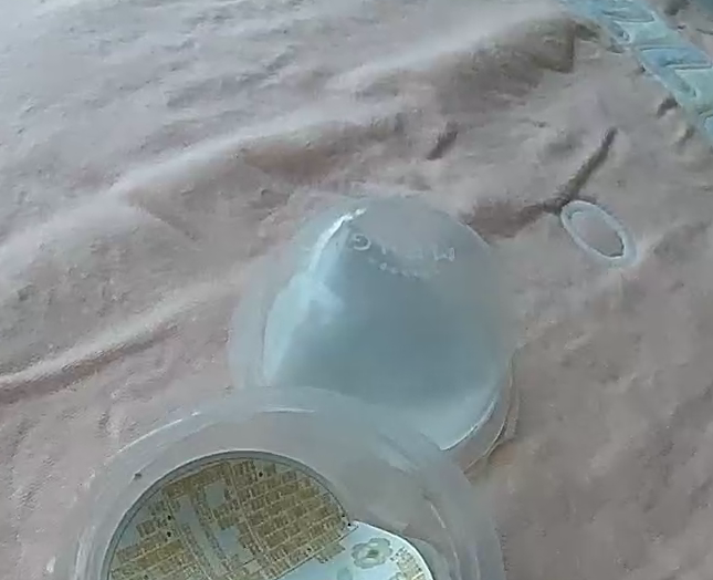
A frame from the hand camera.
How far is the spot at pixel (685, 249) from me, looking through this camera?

Roughly 222 mm

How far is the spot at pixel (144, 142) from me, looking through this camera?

Roughly 201 mm

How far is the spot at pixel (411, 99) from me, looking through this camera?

Roughly 238 mm

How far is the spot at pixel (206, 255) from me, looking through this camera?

Roughly 176 mm

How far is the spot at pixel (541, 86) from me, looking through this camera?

Roughly 265 mm

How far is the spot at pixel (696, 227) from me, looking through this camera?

Roughly 232 mm

